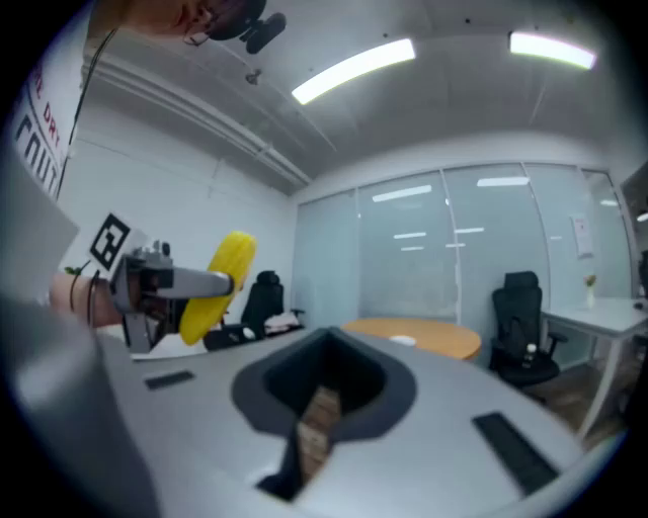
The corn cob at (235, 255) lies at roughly 0.17 m from the camera.
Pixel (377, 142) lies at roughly 1.89 m from the camera.
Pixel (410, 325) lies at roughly 1.14 m from the camera.
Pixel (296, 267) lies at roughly 2.35 m from the camera.
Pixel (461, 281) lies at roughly 1.17 m from the camera.
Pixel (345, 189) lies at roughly 2.04 m from the camera.
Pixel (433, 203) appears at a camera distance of 1.41 m.
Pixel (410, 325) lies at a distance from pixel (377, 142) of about 2.39 m.
